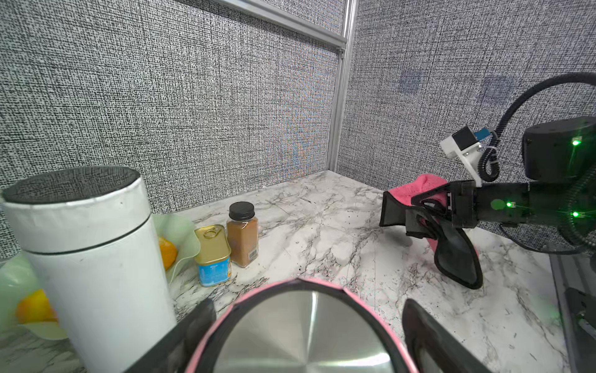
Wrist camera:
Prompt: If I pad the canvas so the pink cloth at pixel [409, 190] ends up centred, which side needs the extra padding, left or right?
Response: Right.

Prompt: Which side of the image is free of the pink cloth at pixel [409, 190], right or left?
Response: Left.

